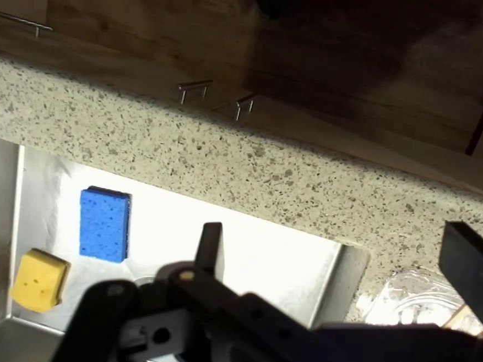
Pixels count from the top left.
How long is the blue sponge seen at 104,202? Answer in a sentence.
Judging from the image, the blue sponge seen at 104,202 is about 118 mm long.

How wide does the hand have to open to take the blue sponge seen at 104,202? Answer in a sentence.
Width-wise, the blue sponge seen at 104,202 comes in at 79 mm.

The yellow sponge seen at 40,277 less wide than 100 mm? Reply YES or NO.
YES

